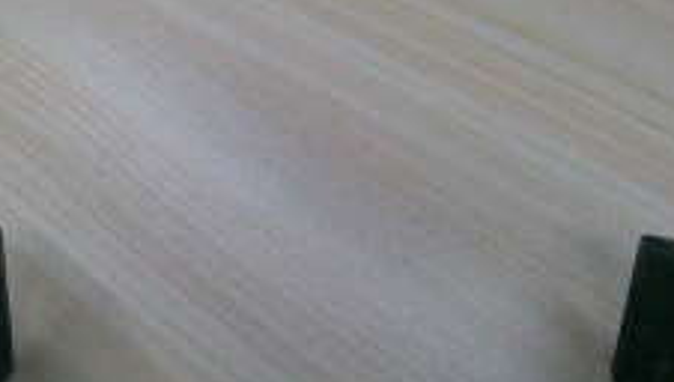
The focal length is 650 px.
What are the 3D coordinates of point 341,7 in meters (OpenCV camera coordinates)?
(0.001, -0.037, 0.134)

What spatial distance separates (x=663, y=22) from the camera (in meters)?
0.141

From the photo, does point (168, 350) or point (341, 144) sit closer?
point (168, 350)

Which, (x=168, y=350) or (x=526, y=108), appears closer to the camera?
(x=168, y=350)

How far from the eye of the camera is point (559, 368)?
0.103 m

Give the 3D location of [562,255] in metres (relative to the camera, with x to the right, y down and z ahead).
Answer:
(0.037, 0.011, 0.113)

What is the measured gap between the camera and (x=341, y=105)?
0.122 m

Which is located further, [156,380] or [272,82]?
[272,82]

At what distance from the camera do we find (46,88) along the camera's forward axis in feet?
0.383

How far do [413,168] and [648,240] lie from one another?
0.136 ft

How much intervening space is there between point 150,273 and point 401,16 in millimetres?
72

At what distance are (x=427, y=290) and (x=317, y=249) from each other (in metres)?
0.019

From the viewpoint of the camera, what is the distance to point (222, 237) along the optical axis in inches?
4.20

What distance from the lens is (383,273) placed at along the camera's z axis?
10.7 centimetres

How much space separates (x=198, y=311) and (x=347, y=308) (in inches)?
0.93

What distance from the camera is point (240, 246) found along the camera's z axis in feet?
0.350

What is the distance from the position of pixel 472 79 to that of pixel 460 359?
0.179 feet

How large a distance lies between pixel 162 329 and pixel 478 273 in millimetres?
52

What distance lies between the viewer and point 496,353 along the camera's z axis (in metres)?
0.103

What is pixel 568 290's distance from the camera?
11.0 centimetres

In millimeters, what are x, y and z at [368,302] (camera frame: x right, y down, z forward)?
(5, 18, 105)
